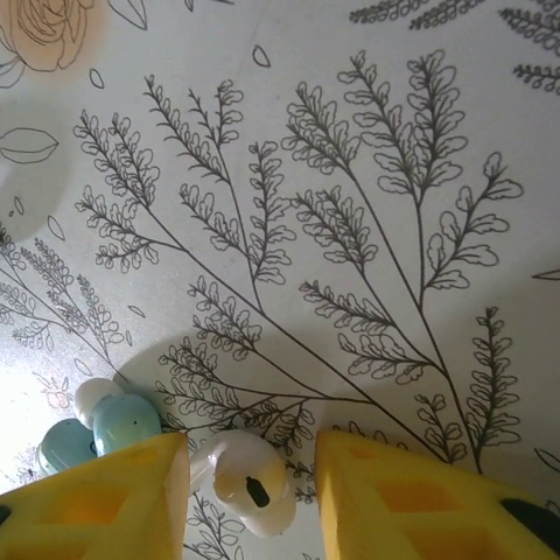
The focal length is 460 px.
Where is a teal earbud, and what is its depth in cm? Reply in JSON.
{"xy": [110, 426], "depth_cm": 10.2}
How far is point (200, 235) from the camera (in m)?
0.093
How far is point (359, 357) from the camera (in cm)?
8.5
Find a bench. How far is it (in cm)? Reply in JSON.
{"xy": [396, 293], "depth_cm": 7.9}
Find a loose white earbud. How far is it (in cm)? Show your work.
Position in the image: (246, 481)
Edge pixels: (199, 448), (294, 510)
Apparent span = √((294 - 199)² + (510 - 448)²) = 113 px
True span ≈ 2.5 cm
Depth = focal length · true span / apparent span = 460 · 2.5 / 113 = 10.2 cm
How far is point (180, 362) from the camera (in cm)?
10.5
